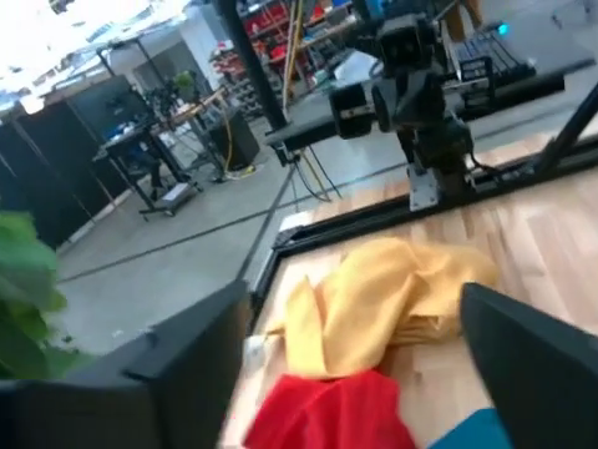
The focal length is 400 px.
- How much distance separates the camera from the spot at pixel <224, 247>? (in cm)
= 373.6
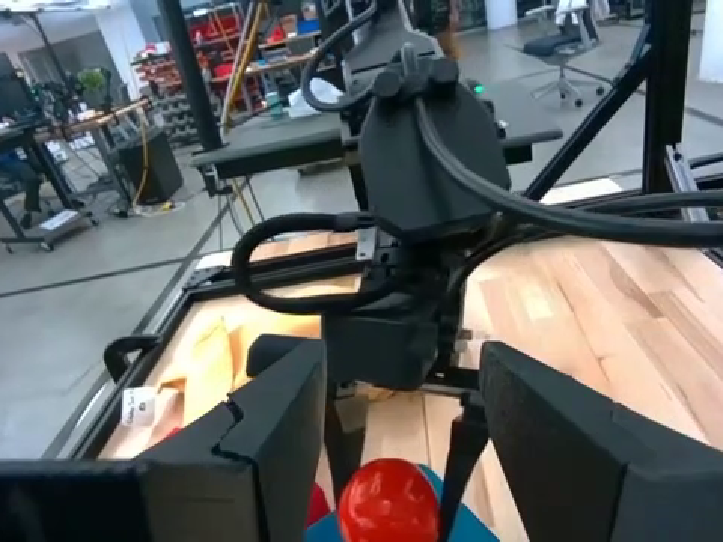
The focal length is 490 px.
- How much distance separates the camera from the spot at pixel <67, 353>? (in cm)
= 291.5
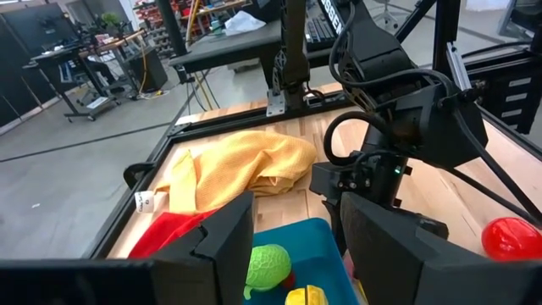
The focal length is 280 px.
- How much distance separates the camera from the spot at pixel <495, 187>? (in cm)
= 50.0
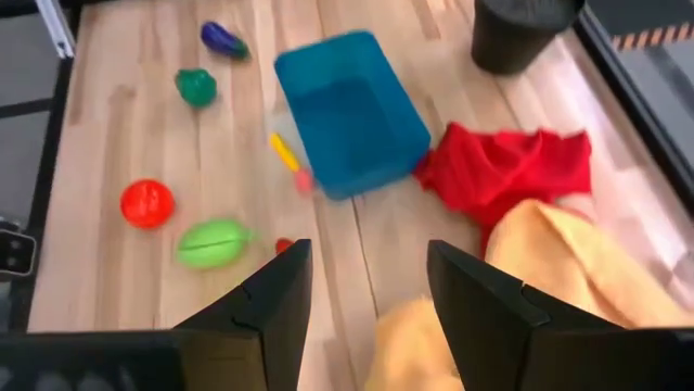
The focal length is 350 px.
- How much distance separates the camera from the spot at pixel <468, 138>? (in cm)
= 37.1
